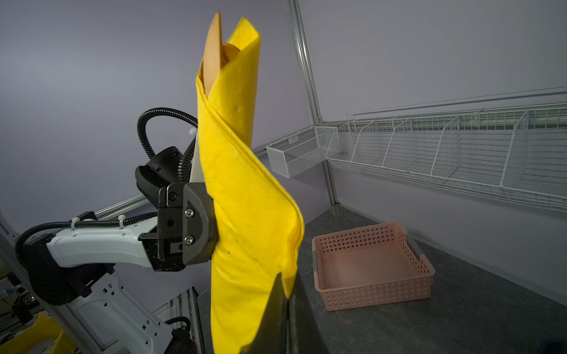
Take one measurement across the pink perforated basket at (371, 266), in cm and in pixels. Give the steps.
Physical span: about 22.3 cm
Edges: (368, 226), (378, 304)
Span in pixels = sqrt((378 - 368)^2 + (304 - 226)^2) = 79 px
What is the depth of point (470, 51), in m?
0.439
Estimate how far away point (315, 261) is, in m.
0.609
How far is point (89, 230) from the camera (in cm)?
31.7
